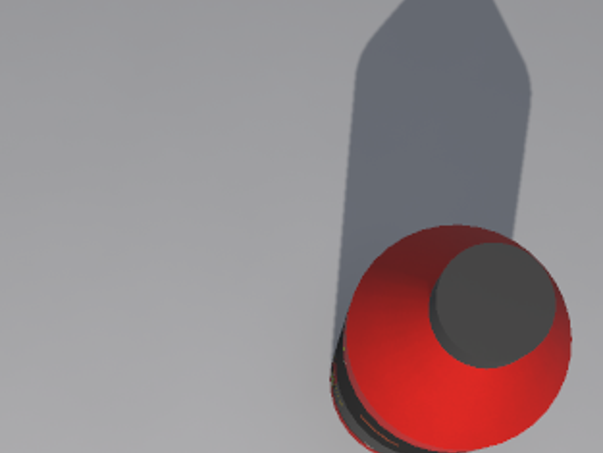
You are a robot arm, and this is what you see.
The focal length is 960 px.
Could you estimate how far pixel (x=131, y=351) is from the camera? Roughly is fine.
It's about 40cm away.
Give me the range from the camera to the bottle located at (x=424, y=355). Roughly is fine.
Around 25cm.
In terms of distance to the camera, which is greater: pixel (x=386, y=313) or pixel (x=301, y=22)?
I'd go with pixel (x=301, y=22).
How far is pixel (x=567, y=49) from where the picture was taken? Roughly is fine.
It's about 44cm away.
What's the distance to pixel (x=160, y=187) from the camera position? Roughly is fine.
It's about 41cm away.
